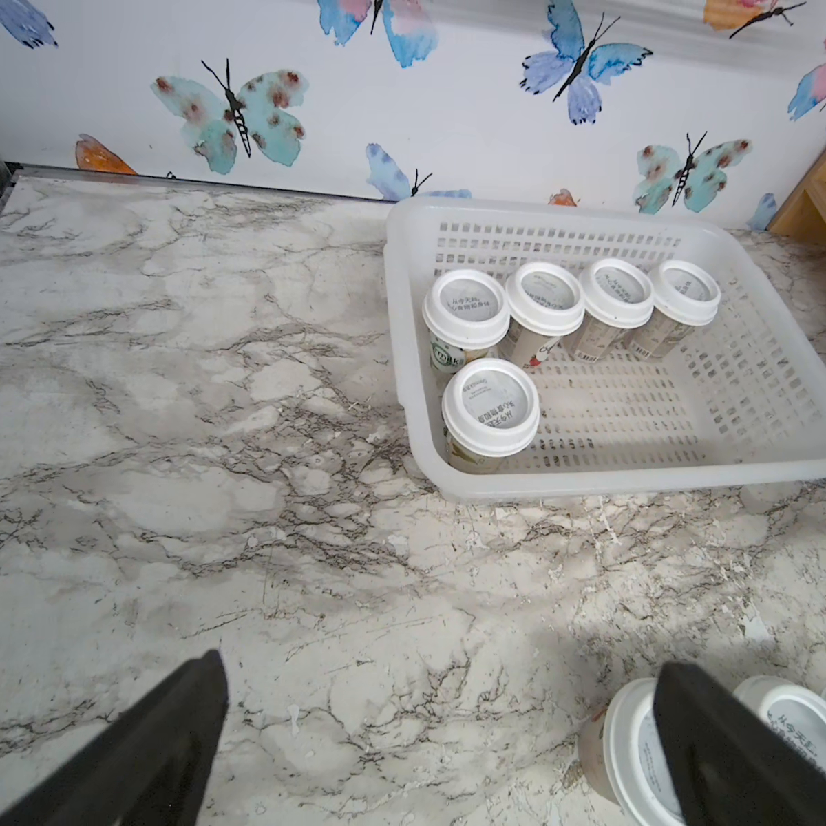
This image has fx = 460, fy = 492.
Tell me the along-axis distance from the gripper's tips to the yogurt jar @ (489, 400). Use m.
Something like 0.234 metres.
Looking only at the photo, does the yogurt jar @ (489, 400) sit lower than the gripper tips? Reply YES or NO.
NO.
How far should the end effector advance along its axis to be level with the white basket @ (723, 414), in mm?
About 315 millimetres, forward only.
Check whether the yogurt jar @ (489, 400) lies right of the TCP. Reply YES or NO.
YES.
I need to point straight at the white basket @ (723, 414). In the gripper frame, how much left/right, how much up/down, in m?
You'd move 0.259 metres right and 0.097 metres down.
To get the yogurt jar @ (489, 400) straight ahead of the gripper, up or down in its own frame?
Shift down.
